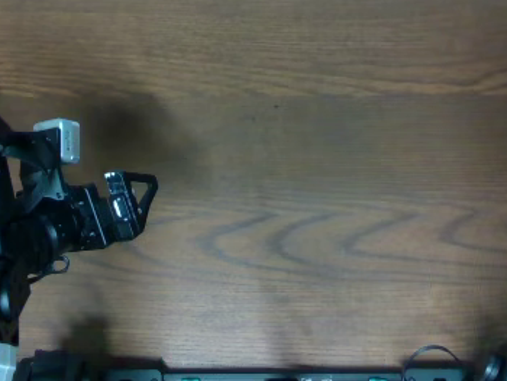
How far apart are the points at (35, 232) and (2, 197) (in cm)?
5.4
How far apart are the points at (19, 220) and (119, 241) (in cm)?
9.9
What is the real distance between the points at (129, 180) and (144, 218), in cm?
4.3
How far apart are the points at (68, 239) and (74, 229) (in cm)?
1.1
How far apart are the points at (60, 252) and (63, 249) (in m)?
0.004
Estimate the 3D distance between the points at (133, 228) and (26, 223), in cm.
9.9
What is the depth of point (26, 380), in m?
0.68
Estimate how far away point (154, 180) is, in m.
0.69
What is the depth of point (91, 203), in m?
0.62
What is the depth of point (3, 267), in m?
0.51
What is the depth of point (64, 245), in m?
0.62
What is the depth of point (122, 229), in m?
0.64
